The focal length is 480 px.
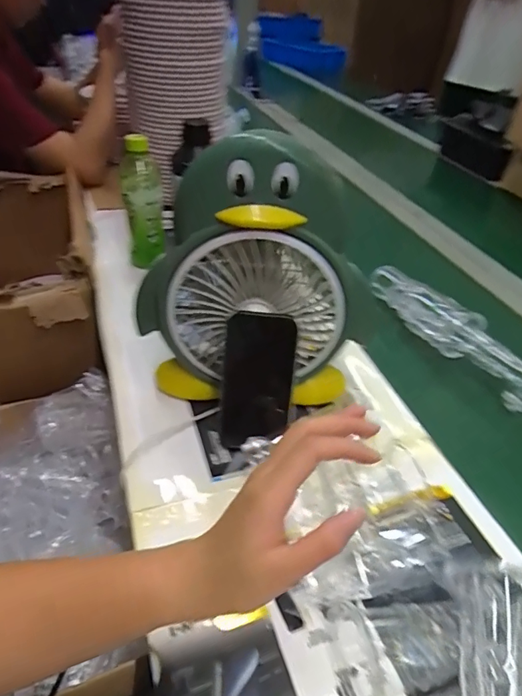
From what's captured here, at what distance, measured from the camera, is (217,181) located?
46.9 cm

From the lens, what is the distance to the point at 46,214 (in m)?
1.060

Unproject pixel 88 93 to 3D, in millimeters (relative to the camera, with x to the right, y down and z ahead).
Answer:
(-413, -611, 1141)

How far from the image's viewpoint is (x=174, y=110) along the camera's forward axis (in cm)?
108.3

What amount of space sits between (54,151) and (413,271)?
0.740m

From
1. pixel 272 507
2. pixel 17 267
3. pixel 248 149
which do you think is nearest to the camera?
pixel 272 507

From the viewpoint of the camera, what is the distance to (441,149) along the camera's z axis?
1.388 metres

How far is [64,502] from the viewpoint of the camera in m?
0.643

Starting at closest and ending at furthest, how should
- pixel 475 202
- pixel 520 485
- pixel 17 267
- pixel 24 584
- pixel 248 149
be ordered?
pixel 24 584, pixel 248 149, pixel 520 485, pixel 17 267, pixel 475 202

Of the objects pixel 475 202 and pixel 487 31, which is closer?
pixel 475 202

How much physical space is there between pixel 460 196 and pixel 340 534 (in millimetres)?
1312

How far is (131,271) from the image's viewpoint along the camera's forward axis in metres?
0.794

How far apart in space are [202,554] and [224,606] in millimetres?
32

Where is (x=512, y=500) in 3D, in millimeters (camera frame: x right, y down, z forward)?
(315, 191, 596)

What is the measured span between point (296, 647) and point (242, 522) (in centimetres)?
16.4

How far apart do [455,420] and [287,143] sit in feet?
1.355

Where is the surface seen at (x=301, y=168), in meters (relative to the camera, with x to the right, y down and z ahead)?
(0.037, -0.164, 0.433)

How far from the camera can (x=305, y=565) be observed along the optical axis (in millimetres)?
267

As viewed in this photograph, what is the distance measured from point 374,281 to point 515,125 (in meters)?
0.665

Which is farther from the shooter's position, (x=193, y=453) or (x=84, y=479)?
(x=84, y=479)

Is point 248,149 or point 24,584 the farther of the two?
point 248,149

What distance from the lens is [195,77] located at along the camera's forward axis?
1.011m

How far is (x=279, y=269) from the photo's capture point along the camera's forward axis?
0.478m
